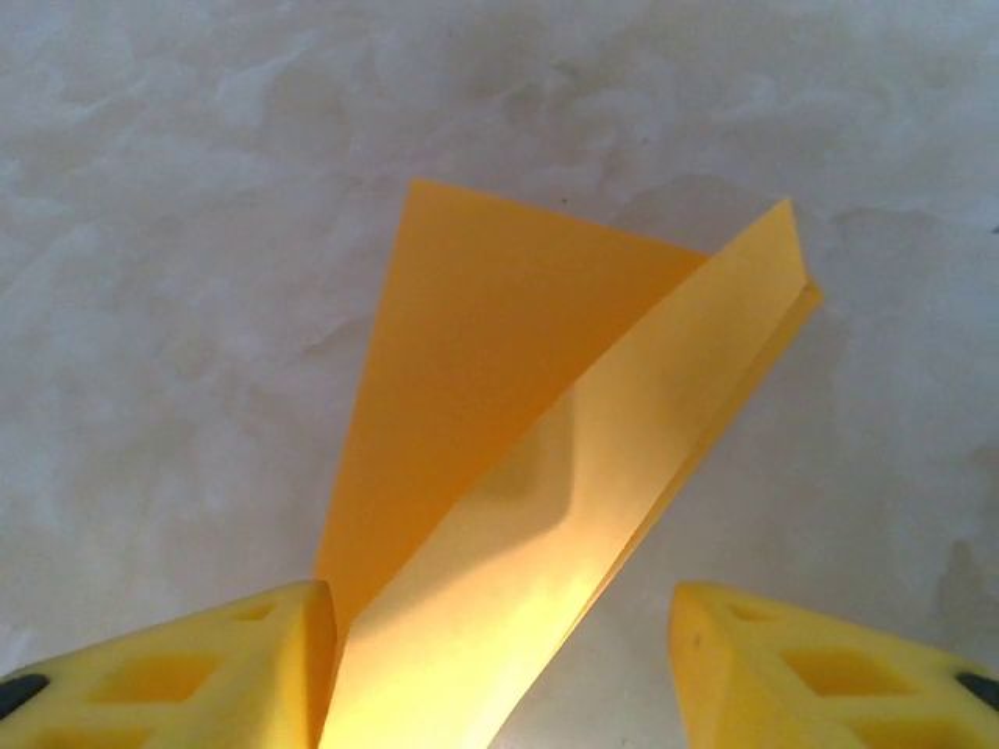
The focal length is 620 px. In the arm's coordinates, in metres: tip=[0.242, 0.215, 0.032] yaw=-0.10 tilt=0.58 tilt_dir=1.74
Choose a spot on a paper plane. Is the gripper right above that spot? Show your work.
Paper plane: at (515, 468)
Going straight down, the gripper lands at: (511, 600)
Error right in the image ~ 0.001 m
Error up in the image ~ 0.021 m
Image right, in the arm's axes = (cos(yaw), sin(yaw)) = (cos(-0.10), sin(-0.10)) = (0.995, -0.100)
Image up, in the arm's axes = (-sin(yaw), cos(yaw)) = (0.100, 0.995)
Move = error right * image right + error up * image up = 0.001 * (0.995, -0.100) + 0.021 * (0.100, 0.995) = (0.003, 0.021) m
Goal = tip + move = (0.242, 0.215) + (0.003, 0.021) = (0.245, 0.236) m
Distance to move = sqrt(0.003**2 + 0.021**2) = 0.021 m
Lined up (within 0.02 m)? 0.021 >= 0.02, so no
